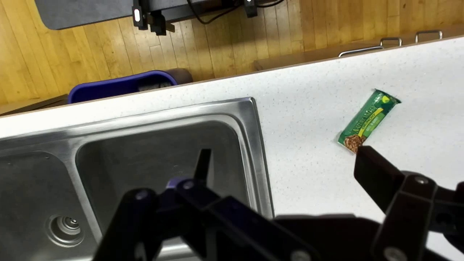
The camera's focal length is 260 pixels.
For a 30 mm opening, is the green pack near 369,121 narrow enough? Answer: no
Can you tell how far the sink near 255,155 is from the camera, in mm? Answer: 557 mm
Please, the length of the green pack near 369,121, in mm? Answer: 128 mm
What depth does the camera see the green pack near 369,121 at, in mm? Answer: 514 mm
